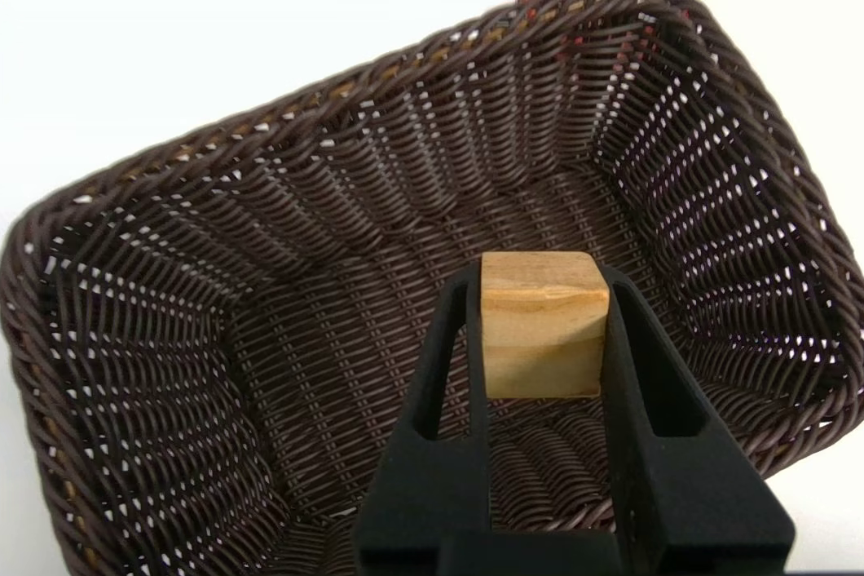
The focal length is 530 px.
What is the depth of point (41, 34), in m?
0.310
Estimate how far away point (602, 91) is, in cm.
25.2
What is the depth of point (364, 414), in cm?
27.7
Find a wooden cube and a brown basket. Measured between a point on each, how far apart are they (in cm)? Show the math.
Wooden cube: at (544, 325), depth ~ 10.5 cm
Brown basket: at (827, 269), depth ~ 19.5 cm
Gap across the image ~ 11.7 cm
Depth gap = 19.5 - 10.5 = 9.0 cm
Total distance = sqrt(gap across the image**2 + depth gap**2) = sqrt(11.7**2 + 9.0**2) = 14.8 cm
